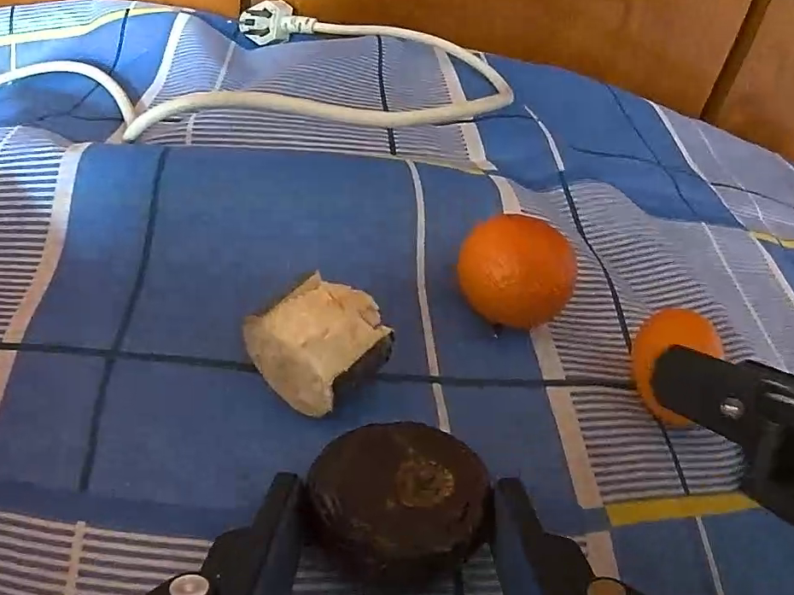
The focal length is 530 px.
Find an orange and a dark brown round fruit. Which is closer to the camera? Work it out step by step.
Orange: pixel (516, 270), depth ≈ 15.5 cm
Dark brown round fruit: pixel (400, 513), depth ≈ 10.5 cm
Compare the depths: 10.5 < 15.5
Closer: dark brown round fruit
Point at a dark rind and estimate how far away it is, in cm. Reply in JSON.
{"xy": [365, 364], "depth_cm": 13.4}
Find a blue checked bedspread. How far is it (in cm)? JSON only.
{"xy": [247, 236], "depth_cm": 17.0}
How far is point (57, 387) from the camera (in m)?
0.128
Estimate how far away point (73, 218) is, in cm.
15.8
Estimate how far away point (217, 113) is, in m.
0.207
